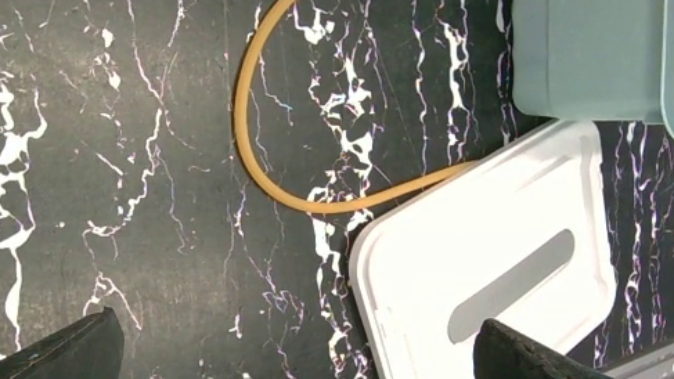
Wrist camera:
Suppose the picture is rotated 360 degrees. Which side of the gripper would the white lid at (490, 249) then be on, right or left?
a: right
b: left

a

Ignoring the half of the frame that the white lid is in, which half remains to look at, right or left?
a: right
b: left

b

To drag the teal bin at (665, 0) toward the middle of the image, which side of it do you hold, left or right?
a: left
b: right

a

